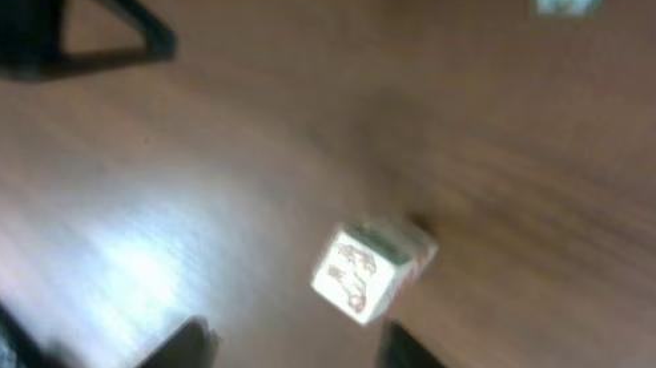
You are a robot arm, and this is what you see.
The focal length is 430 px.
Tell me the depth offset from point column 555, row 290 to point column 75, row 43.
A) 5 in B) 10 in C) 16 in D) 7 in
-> D
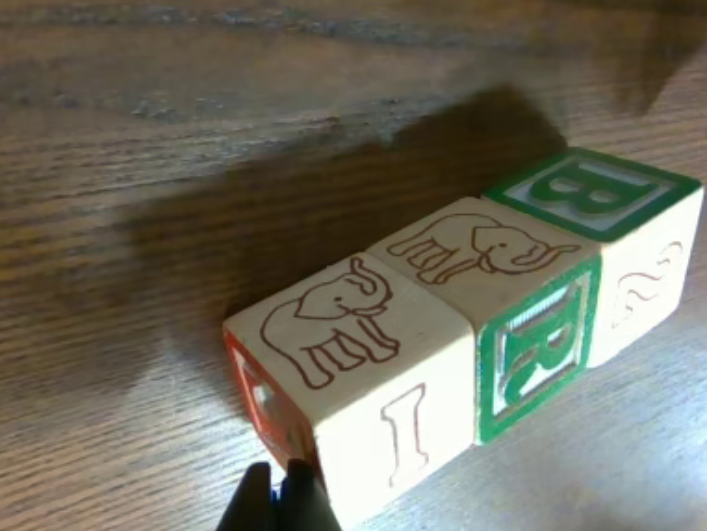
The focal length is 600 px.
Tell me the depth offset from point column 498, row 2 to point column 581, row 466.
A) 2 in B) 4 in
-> B
